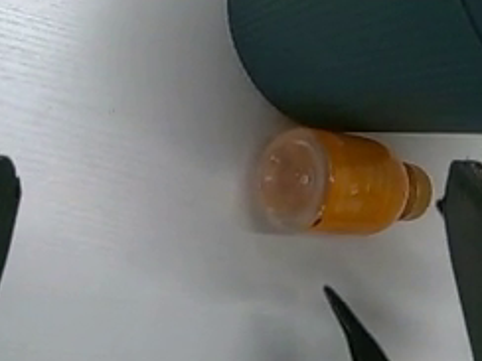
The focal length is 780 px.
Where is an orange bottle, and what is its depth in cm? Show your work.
Pixel: (322, 180)
Opposite edges: (340, 231), (347, 135)
Span in pixels = √((347 − 340)² + (231 − 135)²) = 96 px
Physical span ≈ 5.8 cm
Distance = focal length × physical span / span in pixels = 780 × 5.8 / 96 = 47.1 cm
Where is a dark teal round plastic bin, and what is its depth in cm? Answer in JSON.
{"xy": [372, 22], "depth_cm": 36.3}
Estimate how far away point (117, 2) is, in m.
0.473
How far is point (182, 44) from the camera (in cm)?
49.0
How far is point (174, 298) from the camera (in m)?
0.469
